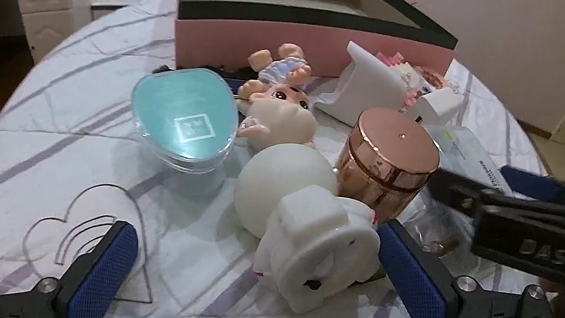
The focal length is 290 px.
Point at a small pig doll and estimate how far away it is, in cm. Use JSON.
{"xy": [280, 115], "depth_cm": 14.9}
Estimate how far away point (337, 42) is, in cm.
21.9
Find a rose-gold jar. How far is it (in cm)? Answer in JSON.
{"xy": [387, 160], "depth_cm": 11.0}
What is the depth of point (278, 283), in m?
0.091
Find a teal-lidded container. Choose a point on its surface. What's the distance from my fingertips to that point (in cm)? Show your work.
Where the fingertips would meet: at (253, 215), depth ≈ 13.1 cm
Teal-lidded container: at (184, 111), depth ≈ 13.6 cm
Forward = object depth − fingertip depth = 13.6 − 13.1 = 0.5 cm
Right of the fingertips ≈ -3.3 cm
Down from the fingertips ≈ -4.8 cm
Distance = √(forward² + right² + down²) = √(0.5² + (-3.3)² + (-4.8)²) = 5.8 cm
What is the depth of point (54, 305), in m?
0.056
